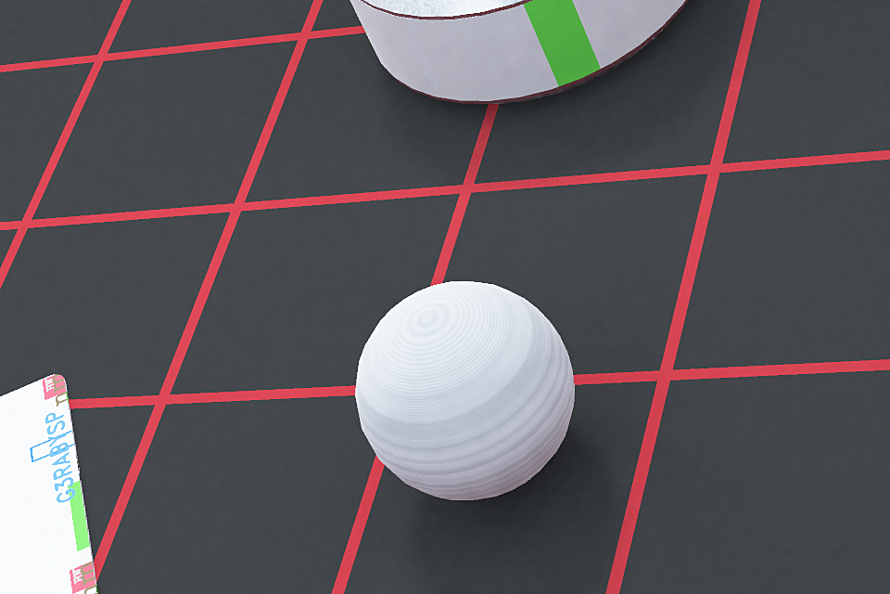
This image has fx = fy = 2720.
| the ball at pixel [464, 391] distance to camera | 0.511 metres |
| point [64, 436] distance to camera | 0.596 metres |
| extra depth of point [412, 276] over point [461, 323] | 0.078 metres |
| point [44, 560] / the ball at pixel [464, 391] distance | 0.113 metres |
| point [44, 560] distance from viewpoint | 0.572 metres |
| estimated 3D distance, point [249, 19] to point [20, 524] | 0.159 metres |
